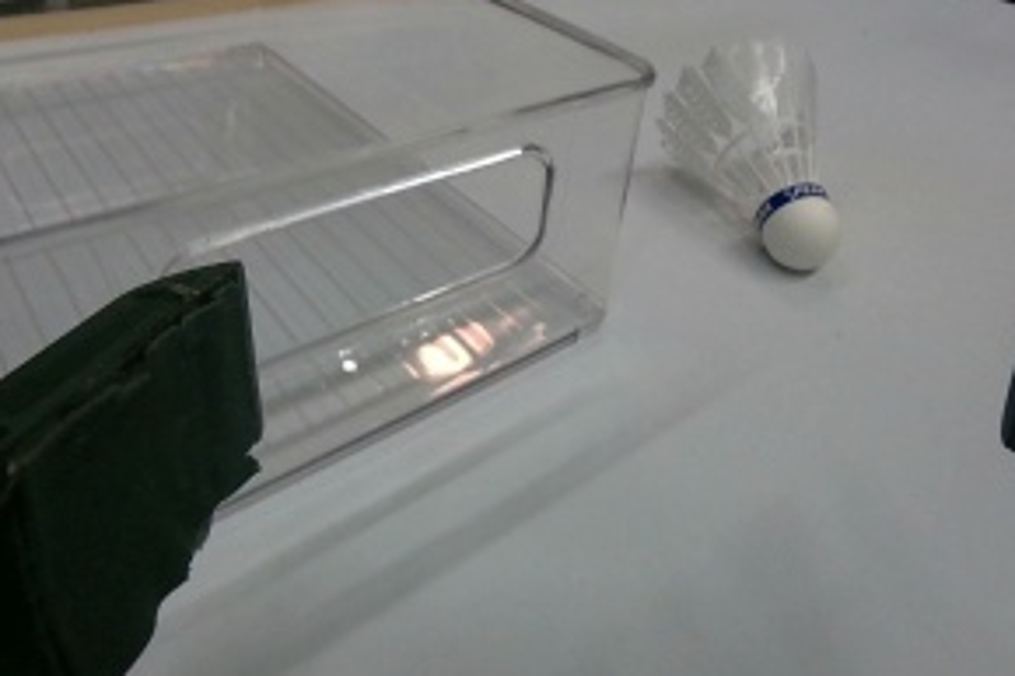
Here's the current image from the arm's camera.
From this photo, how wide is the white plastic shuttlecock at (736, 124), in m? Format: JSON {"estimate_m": 0.049}
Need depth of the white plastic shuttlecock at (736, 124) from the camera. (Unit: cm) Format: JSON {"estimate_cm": 27.0}
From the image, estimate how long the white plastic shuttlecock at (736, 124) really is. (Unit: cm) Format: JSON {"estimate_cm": 7.2}
